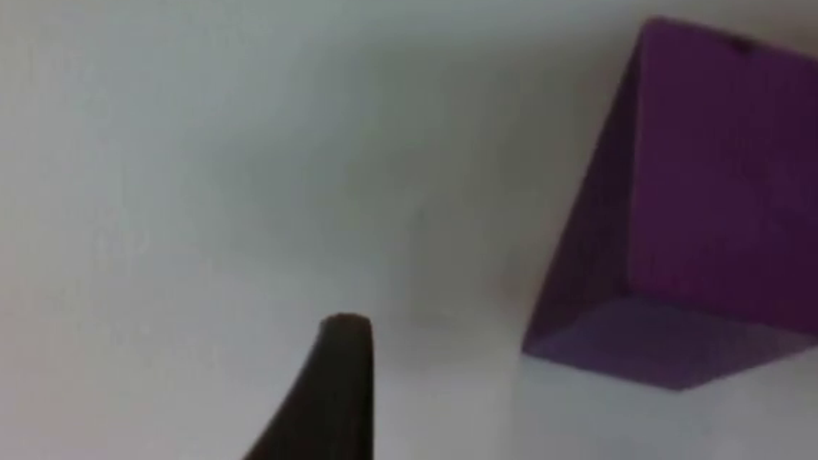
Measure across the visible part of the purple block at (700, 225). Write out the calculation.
Physical size ≈ 5.9 cm
Opposite edges: (658, 386), (750, 40)
Size in pixels = √((750 - 658)² + (386 - 40)²) = 358 px
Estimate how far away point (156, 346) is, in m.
0.151
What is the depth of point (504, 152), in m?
0.141
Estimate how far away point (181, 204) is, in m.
0.143
